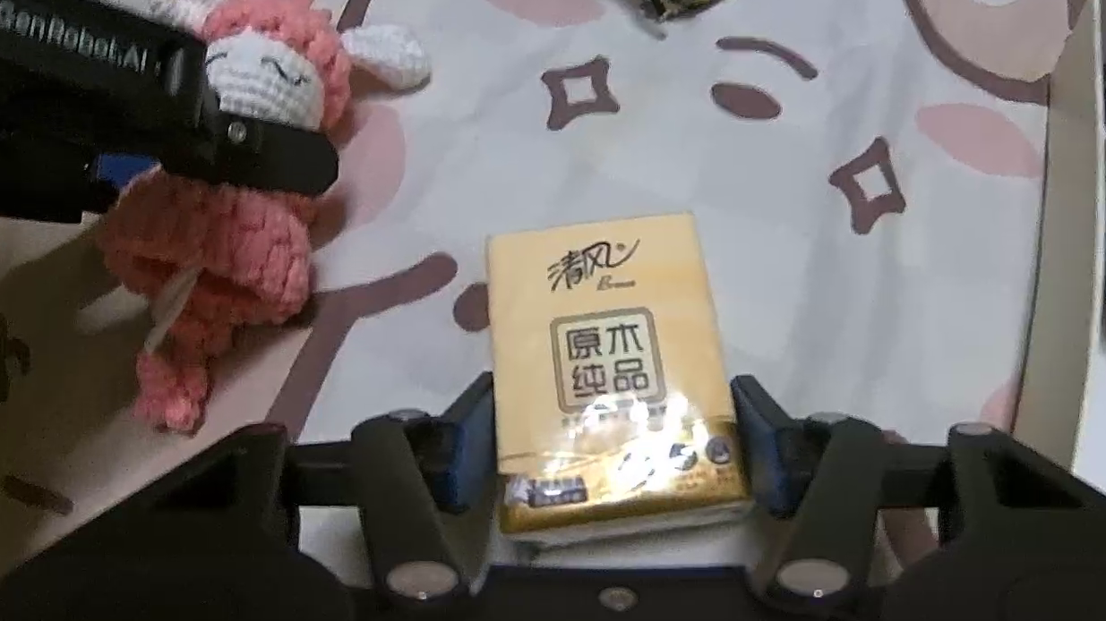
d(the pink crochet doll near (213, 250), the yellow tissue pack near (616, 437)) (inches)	4
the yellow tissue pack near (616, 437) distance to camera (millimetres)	120
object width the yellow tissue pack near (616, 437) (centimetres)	4
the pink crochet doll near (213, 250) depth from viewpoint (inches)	6
